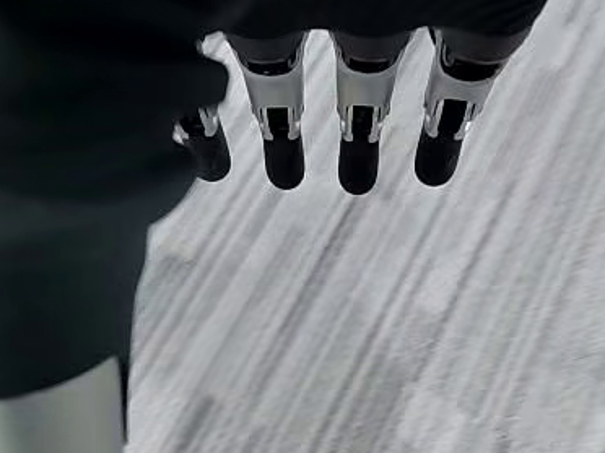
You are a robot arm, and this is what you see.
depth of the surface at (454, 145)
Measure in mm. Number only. 168
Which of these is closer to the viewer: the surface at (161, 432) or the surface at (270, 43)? surface at (270, 43)
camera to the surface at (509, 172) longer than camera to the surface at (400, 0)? Yes.
